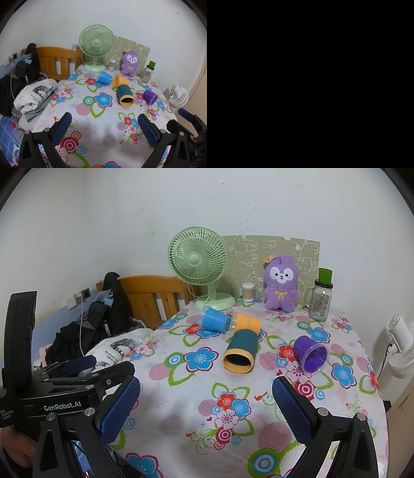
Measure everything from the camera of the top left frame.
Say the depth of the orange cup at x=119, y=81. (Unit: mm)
410mm
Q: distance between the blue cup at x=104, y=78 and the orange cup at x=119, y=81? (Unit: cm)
8.4cm
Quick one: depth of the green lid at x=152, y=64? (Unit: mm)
525mm
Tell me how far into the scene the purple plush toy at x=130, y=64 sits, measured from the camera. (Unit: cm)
58.1cm
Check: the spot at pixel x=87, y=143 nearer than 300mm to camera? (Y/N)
Y
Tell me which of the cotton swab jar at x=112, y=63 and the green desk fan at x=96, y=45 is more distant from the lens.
the cotton swab jar
